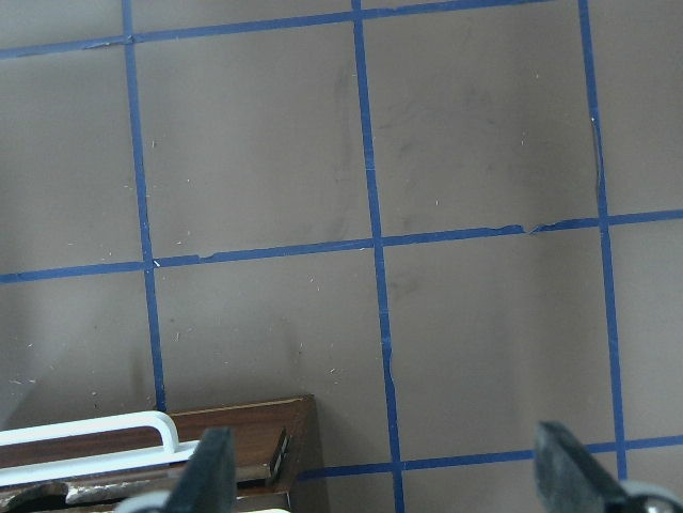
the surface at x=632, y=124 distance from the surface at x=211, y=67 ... 44.6 centimeters
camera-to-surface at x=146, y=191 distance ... 52.6 centimeters
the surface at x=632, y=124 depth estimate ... 51.8 centimeters
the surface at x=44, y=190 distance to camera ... 52.7 centimeters
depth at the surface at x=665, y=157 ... 51.8 centimeters
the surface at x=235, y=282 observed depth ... 52.6 centimeters
